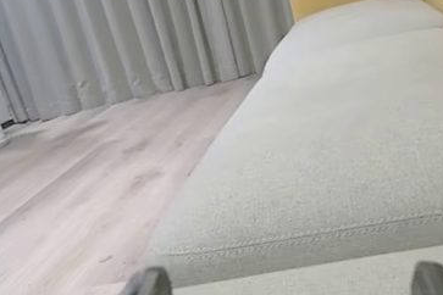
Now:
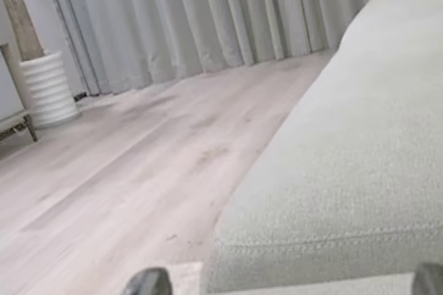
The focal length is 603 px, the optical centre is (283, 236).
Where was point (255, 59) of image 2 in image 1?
[185, 84]
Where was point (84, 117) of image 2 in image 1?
[13, 144]
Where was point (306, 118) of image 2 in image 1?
[229, 142]
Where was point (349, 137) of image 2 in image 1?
[265, 157]
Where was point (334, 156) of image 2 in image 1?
[253, 174]
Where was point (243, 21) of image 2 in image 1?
[171, 48]
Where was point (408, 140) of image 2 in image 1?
[314, 159]
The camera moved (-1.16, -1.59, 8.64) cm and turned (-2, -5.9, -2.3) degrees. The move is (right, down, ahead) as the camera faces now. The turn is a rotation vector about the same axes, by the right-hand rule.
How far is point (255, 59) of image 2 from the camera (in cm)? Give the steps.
Match in image 1: (185, 84)
Lens distortion: small
Corrected for the turn = (185, 84) rotated by (2, 5.9, 2.3) degrees = (254, 61)
Parallax in y = 61 − 59 = 2 px, too small to triangulate
Depth ≈ 357.7 cm
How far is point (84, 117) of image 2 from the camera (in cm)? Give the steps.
Match in image 1: (13, 144)
Lens distortion: small
Corrected for the turn = (13, 144) rotated by (2, 5.9, 2.3) degrees = (87, 117)
Parallax in x = 87 − 84 = 3 px, too small to triangulate
Depth ≈ 323.4 cm
